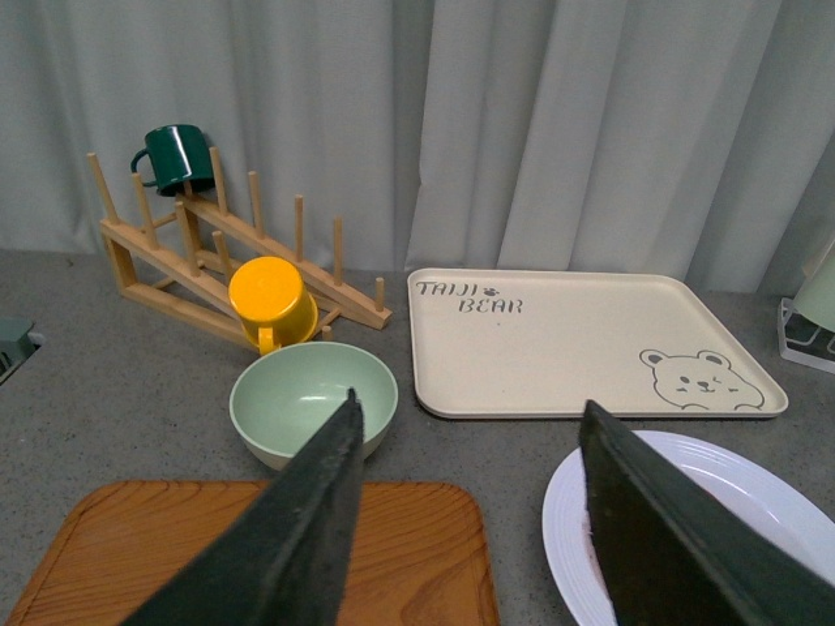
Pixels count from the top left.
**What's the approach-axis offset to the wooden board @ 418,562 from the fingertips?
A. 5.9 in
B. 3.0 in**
A

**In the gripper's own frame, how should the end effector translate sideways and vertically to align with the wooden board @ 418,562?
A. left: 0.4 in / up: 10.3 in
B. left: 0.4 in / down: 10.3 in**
B

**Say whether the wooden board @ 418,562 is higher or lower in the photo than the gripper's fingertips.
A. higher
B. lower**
B

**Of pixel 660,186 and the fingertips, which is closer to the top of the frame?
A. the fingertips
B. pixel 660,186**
B

